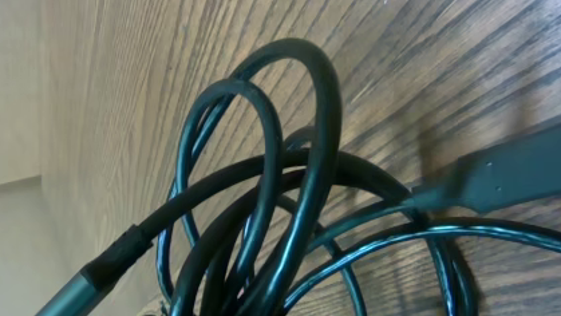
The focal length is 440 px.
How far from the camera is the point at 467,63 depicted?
126 millimetres

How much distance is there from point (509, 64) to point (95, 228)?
56.0 centimetres

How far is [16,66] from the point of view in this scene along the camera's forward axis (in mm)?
567

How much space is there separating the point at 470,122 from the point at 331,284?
0.318 ft

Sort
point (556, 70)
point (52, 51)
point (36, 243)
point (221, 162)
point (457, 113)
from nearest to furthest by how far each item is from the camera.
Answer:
point (556, 70)
point (457, 113)
point (221, 162)
point (52, 51)
point (36, 243)

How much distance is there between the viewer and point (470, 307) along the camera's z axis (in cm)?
14.0

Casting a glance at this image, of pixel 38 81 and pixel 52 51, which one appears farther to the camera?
pixel 38 81

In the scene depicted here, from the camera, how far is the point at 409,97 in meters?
0.143

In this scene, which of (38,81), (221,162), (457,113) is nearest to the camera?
(457,113)

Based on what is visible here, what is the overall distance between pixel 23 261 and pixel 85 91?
0.607 meters

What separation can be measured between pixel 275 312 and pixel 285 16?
0.124 m

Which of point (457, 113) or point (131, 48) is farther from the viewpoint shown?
point (131, 48)

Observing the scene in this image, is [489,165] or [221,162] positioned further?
[221,162]

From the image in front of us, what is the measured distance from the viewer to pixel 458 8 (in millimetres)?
125

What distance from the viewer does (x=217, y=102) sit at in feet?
0.397

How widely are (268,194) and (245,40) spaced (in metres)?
0.123

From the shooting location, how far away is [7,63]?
1.816ft

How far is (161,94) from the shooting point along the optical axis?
0.283 m

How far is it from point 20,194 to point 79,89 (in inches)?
24.01

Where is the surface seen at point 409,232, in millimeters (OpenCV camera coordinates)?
(39, 23, 139)

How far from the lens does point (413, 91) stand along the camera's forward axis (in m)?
0.141

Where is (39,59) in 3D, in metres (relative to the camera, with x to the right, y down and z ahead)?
(-0.341, -0.141, 0.580)

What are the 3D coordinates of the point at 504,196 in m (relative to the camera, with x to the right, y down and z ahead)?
(0.059, 0.010, 0.124)
